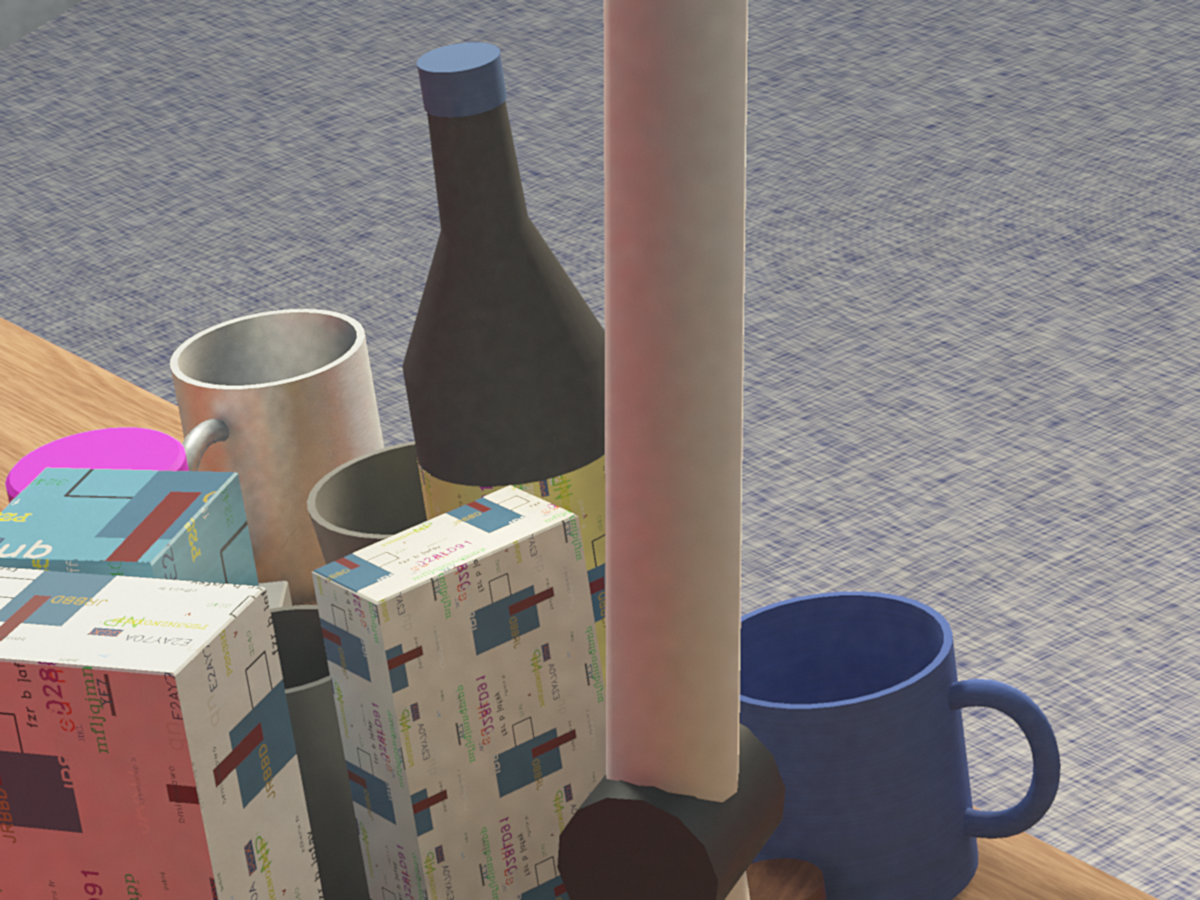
Looking at the mug seen at (278, 422) and point (263, 818), the one further back is the mug seen at (278, 422).
The distance between the lens and point (1027, 545) is 3.88m.
In camera coordinates, point (187, 431) has a depth of 1.95m.
Point (263, 818) lies at a distance from point (1027, 545) of about 2.45m.
